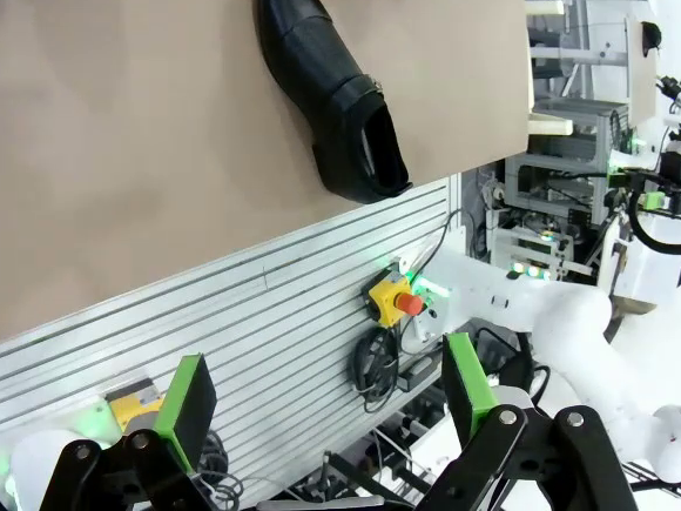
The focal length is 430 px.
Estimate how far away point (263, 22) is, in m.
0.398
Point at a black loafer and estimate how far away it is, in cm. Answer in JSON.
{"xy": [309, 59], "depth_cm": 39.8}
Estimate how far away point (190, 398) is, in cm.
12.1
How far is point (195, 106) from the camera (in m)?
0.387
